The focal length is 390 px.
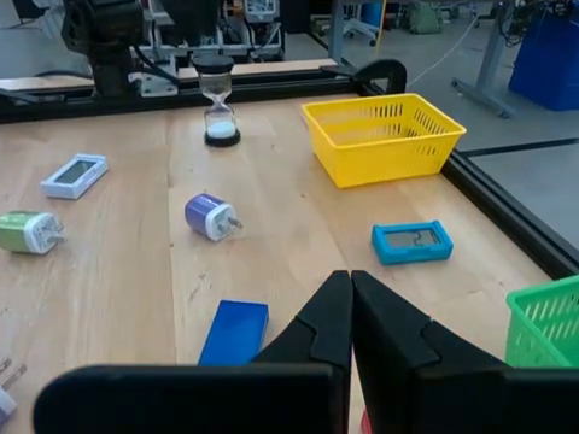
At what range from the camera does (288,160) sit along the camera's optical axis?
1.517 ft

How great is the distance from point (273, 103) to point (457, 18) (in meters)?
4.180

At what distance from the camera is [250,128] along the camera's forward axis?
20.87 inches

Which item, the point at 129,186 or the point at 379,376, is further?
the point at 129,186

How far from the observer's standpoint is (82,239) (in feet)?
1.167

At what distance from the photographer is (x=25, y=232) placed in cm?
32.3

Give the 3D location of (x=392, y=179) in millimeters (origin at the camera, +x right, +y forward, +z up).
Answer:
(114, 424, 42)

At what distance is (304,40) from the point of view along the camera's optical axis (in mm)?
3493

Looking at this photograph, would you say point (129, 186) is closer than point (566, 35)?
Yes

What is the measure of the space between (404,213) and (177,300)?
22.4cm

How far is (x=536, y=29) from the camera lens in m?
2.507

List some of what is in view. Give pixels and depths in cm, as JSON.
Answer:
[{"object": "blue block", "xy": [234, 332], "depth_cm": 25.8}]

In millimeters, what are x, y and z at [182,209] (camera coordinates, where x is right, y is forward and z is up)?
(-104, 389, 8)

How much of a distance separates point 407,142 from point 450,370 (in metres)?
0.364

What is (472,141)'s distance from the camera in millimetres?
2201

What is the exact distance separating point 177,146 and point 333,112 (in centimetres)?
19.5

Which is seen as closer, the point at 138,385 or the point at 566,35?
the point at 138,385

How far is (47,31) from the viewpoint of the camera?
239.3cm
